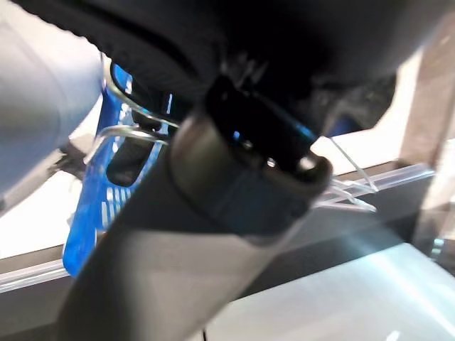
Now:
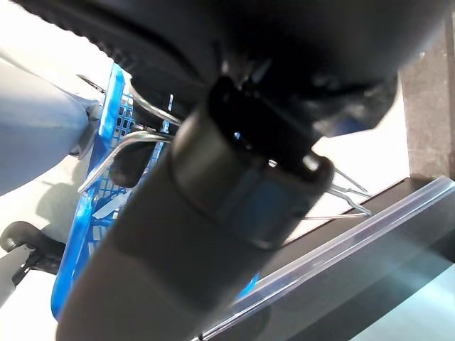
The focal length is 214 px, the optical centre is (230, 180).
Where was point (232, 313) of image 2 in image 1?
hidden
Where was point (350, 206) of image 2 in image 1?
hidden
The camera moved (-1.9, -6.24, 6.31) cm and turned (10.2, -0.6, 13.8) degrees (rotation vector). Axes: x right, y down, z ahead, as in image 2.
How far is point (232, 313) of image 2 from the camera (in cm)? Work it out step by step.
In image 1: hidden, so can't triangulate
Depth: about 47.4 cm
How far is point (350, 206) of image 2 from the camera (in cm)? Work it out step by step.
In image 1: hidden, so can't triangulate
Depth: about 66.6 cm
